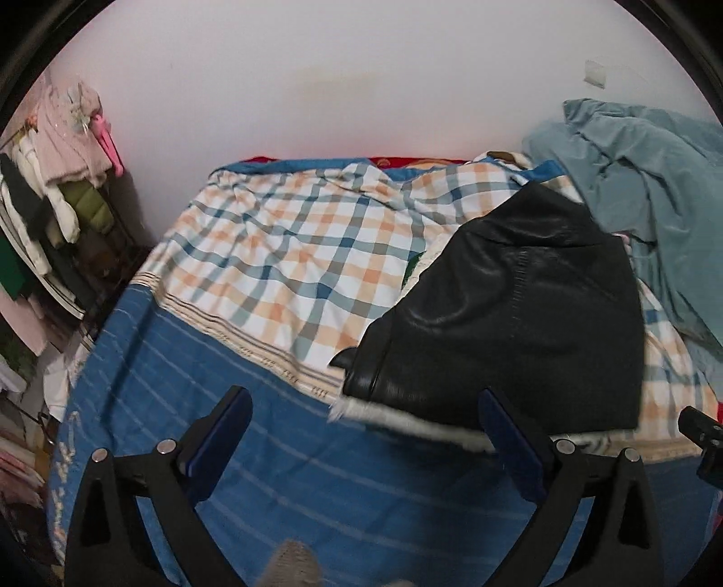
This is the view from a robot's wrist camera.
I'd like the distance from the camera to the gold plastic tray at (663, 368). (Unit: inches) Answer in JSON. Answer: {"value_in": null}
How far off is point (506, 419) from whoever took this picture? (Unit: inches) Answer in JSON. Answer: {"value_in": 3.4}
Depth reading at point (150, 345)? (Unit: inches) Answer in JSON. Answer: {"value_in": 17.2}
